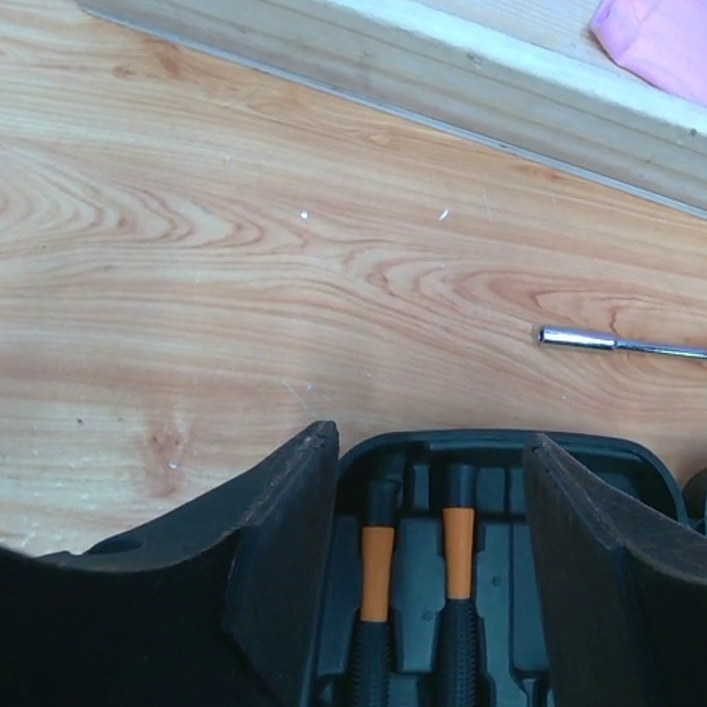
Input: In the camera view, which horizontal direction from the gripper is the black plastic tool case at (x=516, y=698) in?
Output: right
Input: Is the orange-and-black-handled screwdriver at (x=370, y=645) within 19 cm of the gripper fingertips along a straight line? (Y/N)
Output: Y.
